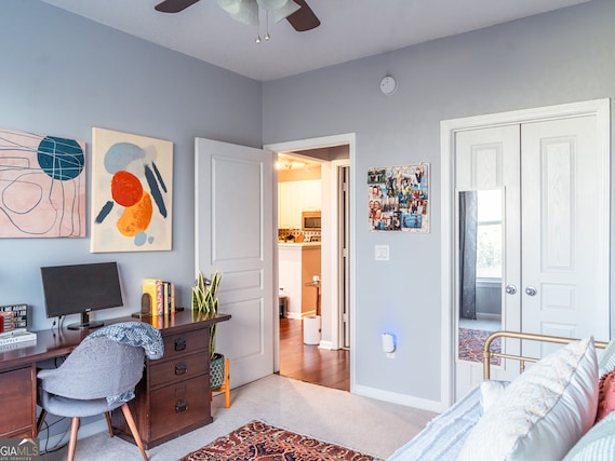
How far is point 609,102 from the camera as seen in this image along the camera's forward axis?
2.78m

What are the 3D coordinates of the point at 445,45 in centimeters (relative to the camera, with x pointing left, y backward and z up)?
(-104, -340, 138)

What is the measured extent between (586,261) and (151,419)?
9.66ft

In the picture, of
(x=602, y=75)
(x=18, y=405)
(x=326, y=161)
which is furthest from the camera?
(x=326, y=161)

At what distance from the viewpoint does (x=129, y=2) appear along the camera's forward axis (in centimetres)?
287

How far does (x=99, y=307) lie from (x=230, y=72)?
91.9 inches

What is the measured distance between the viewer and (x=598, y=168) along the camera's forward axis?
2852 millimetres

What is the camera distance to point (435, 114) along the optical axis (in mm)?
3444

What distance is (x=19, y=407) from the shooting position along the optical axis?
7.47ft

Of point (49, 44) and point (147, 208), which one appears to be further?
point (147, 208)

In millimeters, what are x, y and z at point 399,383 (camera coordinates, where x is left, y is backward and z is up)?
(-732, -3623, -1221)

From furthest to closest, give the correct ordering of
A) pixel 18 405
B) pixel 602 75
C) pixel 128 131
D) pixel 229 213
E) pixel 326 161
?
1. pixel 326 161
2. pixel 229 213
3. pixel 128 131
4. pixel 602 75
5. pixel 18 405

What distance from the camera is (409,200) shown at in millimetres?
3559

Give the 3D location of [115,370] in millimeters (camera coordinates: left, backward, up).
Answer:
(1015, -2437, -742)

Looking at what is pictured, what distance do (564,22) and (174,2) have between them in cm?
242

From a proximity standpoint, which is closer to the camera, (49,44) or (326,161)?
(49,44)

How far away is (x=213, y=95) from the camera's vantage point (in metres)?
3.99

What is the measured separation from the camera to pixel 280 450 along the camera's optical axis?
9.23 feet

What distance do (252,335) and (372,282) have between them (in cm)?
123

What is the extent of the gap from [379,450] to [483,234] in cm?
164

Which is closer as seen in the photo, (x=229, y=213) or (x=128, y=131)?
(x=128, y=131)

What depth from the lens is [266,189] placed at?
430cm

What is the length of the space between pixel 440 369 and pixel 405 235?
3.42 ft
